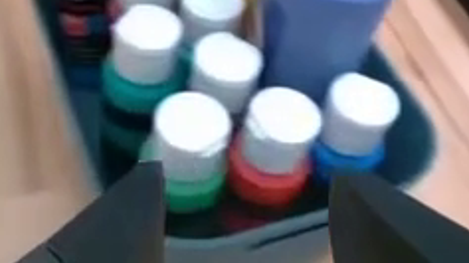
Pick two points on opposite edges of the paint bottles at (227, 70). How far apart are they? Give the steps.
Physical size ≈ 2.7 cm
Edge pixels: (194, 51), (254, 86)
Apparent size = √((254 - 194)² + (86 - 51)²) = 69 px
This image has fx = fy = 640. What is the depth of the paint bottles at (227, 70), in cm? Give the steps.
Distance from the camera = focal length · physical size / apparent size = 640 · 2.7 / 69 = 25.0 cm
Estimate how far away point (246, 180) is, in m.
0.25
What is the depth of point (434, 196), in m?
0.35
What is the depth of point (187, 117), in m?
0.23
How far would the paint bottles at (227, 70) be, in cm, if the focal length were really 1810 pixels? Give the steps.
Distance from the camera = focal length · physical size / apparent size = 1810 · 2.7 / 69 = 70.8 cm
